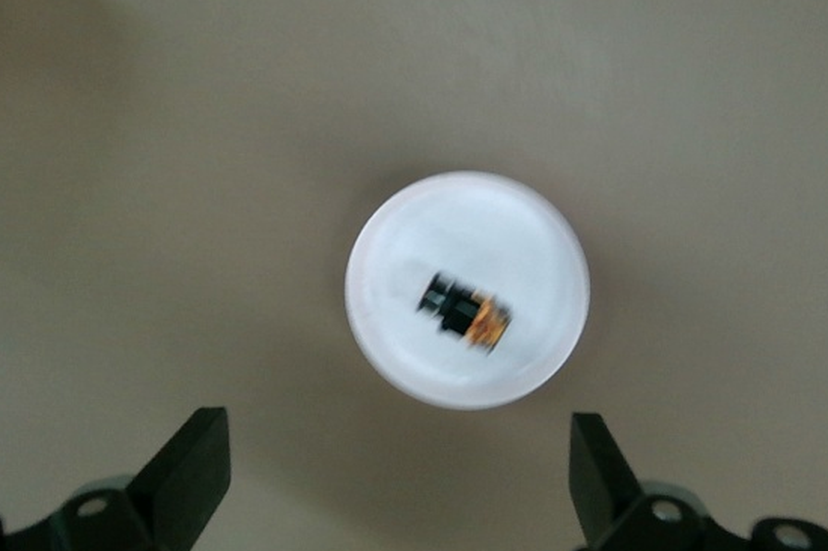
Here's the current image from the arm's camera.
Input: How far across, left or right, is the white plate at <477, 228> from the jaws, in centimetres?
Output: right: 3.9 cm
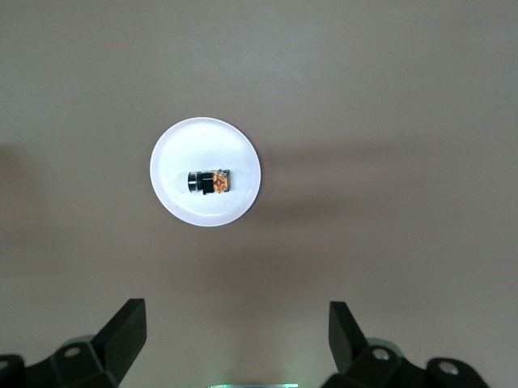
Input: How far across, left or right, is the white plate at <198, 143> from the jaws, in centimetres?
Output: left: 8.7 cm
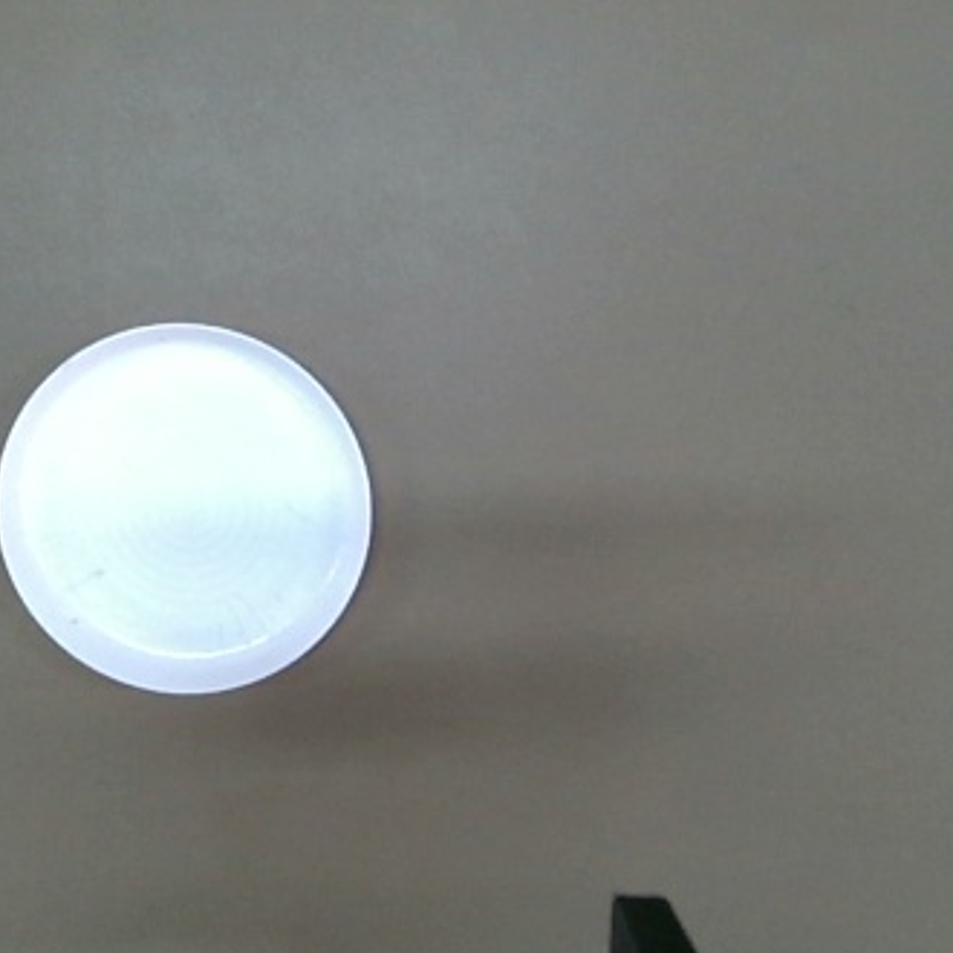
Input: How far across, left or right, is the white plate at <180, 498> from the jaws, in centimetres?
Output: left: 7.7 cm
